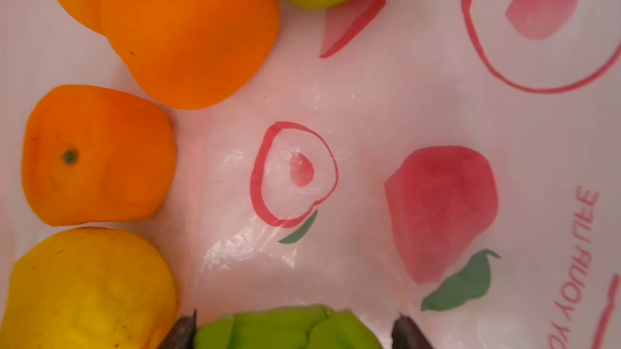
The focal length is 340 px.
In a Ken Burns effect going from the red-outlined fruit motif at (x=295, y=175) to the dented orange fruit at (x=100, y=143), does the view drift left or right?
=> left
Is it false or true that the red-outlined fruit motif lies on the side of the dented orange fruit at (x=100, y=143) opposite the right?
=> false
